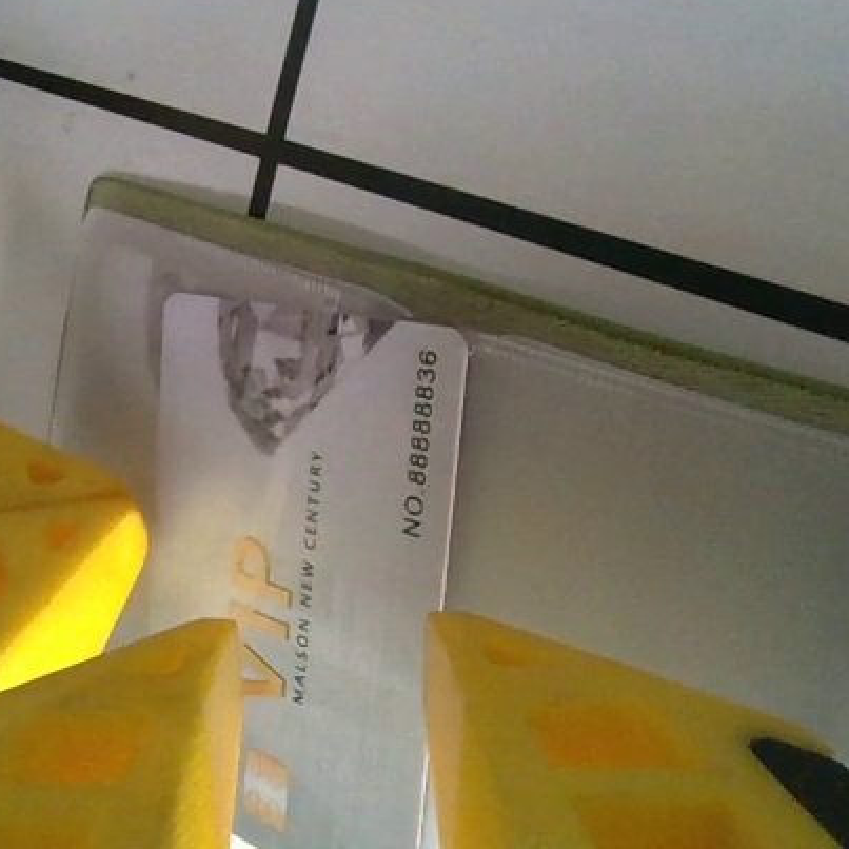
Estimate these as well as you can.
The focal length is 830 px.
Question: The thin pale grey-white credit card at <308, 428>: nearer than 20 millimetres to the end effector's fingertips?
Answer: no

